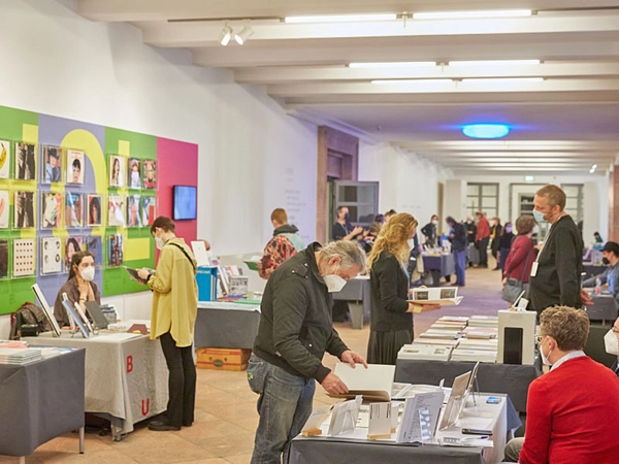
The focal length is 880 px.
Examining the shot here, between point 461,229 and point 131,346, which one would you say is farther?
point 461,229

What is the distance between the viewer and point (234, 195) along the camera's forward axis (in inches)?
441

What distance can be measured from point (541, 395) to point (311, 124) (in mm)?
12012

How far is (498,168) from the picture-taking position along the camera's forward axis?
102 ft

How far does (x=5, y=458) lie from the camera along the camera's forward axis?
5.41 m

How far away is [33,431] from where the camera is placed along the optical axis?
16.5ft

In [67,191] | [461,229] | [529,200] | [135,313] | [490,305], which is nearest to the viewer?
[67,191]

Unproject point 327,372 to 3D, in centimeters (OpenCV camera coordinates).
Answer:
(8, 59, 367)

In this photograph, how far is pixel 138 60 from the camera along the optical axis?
28.0 feet

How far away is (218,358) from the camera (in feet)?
28.3

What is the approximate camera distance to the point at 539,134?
58.7 feet

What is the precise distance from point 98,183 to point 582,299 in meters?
4.24

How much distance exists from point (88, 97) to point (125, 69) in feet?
2.58

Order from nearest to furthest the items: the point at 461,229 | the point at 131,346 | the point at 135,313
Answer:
the point at 131,346, the point at 135,313, the point at 461,229

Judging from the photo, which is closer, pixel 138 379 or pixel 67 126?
pixel 138 379

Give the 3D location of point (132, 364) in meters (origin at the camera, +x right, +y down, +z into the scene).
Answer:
(-1.20, 0.90, 5.95)

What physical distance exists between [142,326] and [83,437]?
3.32 feet

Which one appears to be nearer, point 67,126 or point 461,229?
point 67,126

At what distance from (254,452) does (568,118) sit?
39.1ft

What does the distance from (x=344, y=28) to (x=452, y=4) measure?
64.0 inches

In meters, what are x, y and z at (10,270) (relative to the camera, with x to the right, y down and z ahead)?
(-2.19, 0.28, 6.44)

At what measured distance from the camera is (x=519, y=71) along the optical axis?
10.1 metres

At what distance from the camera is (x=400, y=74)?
10.4 meters
